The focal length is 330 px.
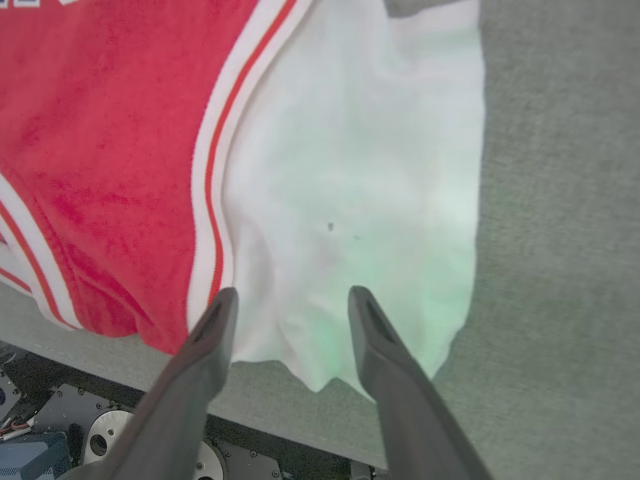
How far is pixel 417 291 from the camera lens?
118 millimetres

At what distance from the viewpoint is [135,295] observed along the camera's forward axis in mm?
129

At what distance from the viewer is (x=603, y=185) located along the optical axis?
0.111m

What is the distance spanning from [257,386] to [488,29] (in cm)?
15.5

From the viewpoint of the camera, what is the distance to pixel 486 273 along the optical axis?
0.118 m

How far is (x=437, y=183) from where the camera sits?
4.38 inches

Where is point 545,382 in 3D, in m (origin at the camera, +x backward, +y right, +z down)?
(-0.121, 0.078, 0.050)

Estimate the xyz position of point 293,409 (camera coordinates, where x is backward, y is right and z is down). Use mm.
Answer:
(-137, -11, 71)

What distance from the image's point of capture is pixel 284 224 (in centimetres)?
11.9

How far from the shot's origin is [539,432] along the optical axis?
124 millimetres

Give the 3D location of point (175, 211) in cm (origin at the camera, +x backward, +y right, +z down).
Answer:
(-12.5, -5.7, -1.1)

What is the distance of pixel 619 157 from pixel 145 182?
0.163m

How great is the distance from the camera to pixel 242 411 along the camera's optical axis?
0.466 feet

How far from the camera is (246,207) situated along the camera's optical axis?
0.119 m

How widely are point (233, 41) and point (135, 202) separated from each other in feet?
0.234

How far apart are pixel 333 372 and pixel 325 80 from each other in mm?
106

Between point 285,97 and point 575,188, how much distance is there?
3.87 inches

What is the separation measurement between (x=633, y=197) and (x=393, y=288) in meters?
0.080
